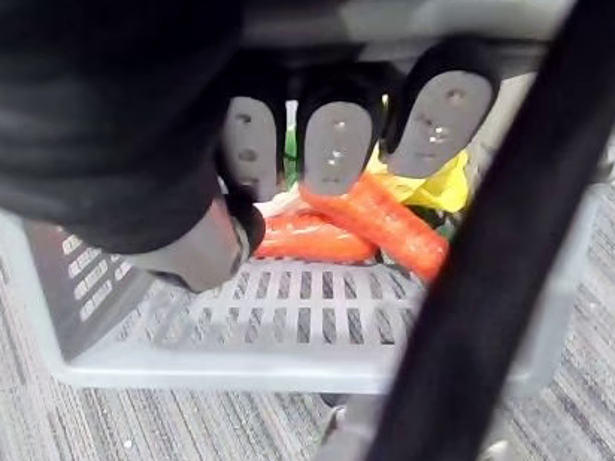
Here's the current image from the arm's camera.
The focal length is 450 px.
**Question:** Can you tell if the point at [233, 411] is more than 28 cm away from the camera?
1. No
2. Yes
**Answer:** 2

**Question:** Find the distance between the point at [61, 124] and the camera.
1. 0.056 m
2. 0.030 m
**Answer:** 1

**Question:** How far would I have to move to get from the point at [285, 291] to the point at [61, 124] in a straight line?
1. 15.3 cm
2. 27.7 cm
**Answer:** 2

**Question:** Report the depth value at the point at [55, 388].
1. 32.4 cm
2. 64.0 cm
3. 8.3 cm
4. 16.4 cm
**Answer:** 2

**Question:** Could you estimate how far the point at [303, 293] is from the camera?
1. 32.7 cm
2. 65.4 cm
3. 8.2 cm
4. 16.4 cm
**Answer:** 1

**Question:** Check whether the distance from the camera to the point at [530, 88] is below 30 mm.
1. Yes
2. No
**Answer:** 2

